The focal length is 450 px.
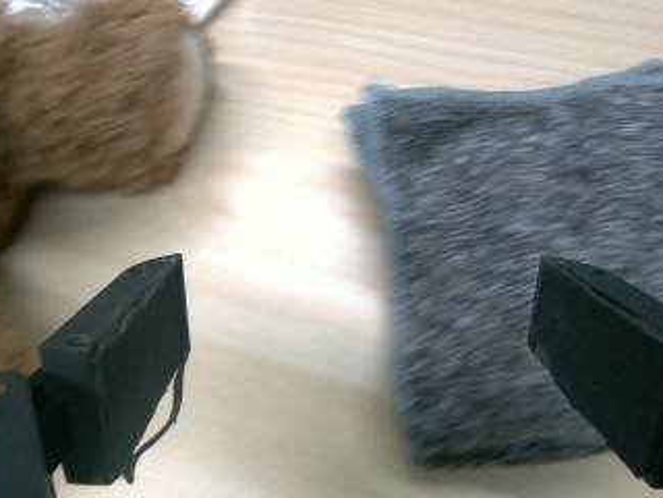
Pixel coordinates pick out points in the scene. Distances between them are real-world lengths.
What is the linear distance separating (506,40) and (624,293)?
21.1 centimetres

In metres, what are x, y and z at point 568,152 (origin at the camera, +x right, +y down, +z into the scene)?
(0.092, -0.038, 0.178)

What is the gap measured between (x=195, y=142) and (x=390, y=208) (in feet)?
0.35

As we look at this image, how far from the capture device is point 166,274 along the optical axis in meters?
0.09

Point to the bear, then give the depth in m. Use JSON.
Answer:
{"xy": [7, 125], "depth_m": 0.163}

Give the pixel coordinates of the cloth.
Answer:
(552,250)

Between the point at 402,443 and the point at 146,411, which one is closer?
the point at 146,411

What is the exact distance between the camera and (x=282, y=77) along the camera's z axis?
236 millimetres

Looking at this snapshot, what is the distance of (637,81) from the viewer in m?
0.19

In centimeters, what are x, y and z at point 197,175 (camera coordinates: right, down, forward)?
(-6.3, -3.4, 20.9)

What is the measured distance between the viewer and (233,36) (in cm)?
25.2

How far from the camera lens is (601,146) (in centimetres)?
17.6

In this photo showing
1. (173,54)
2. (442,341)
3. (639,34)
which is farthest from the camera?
(639,34)

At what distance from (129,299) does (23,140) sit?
0.437ft

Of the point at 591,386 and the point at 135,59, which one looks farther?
the point at 135,59

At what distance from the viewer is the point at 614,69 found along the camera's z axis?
9.16 inches

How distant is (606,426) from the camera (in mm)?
74

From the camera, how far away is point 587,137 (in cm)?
17.9

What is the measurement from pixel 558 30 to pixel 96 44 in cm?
23.1
